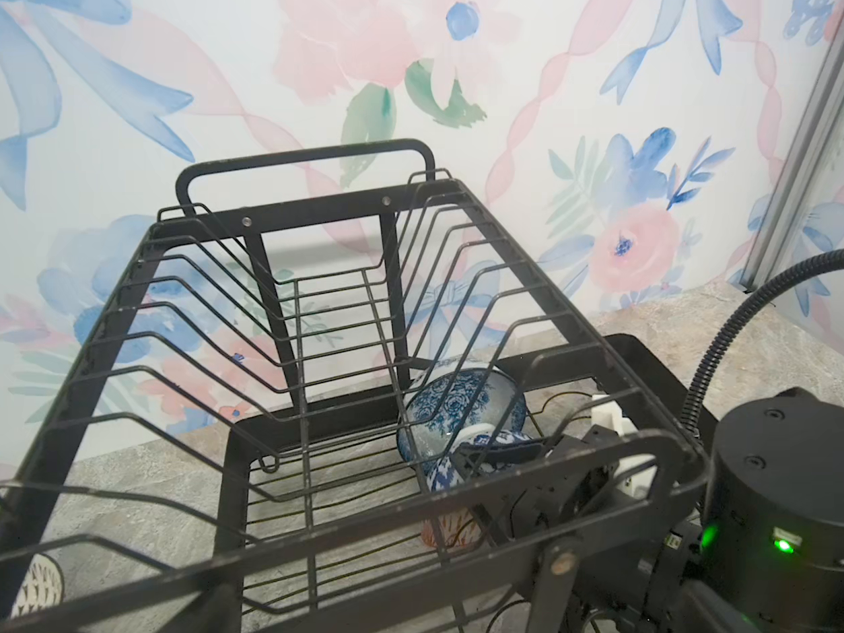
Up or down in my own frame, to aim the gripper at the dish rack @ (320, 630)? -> Down.
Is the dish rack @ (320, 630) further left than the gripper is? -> Yes.
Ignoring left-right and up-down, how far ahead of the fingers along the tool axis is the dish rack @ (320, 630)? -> Approximately 0.4in.
